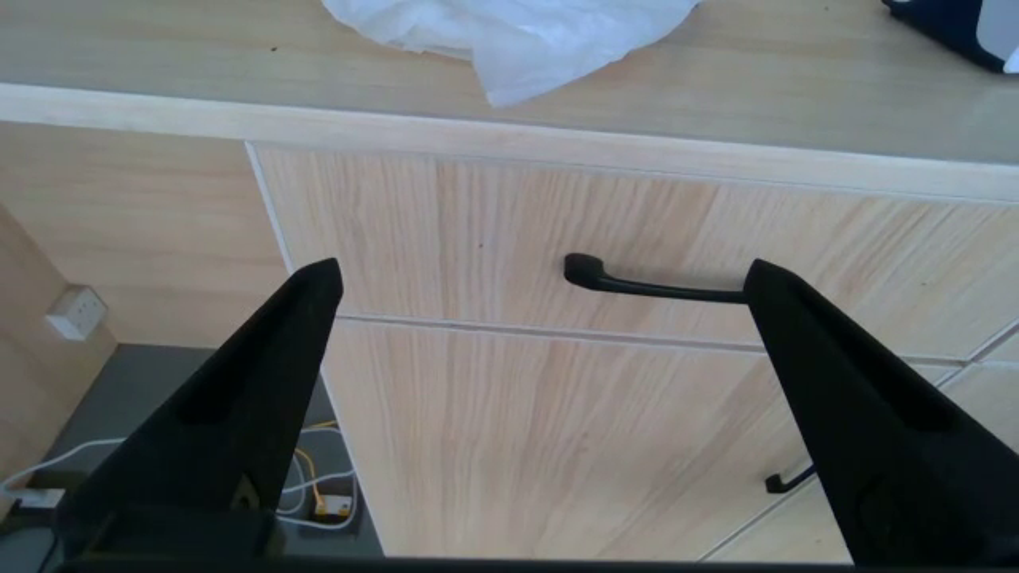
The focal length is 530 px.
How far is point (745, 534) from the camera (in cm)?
61.9
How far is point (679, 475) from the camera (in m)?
0.504
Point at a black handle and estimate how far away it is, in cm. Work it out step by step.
Pixel: (653, 288)
Edge pixels: (563, 266), (712, 302)
Span in pixels = √((712 − 563)² + (302 − 266)²) = 153 px
Physical span ≈ 9.0 cm
Depth = focal length × physical span / span in pixels = 530 × 9.0 / 153 = 31.2 cm
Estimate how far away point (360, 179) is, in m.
0.270
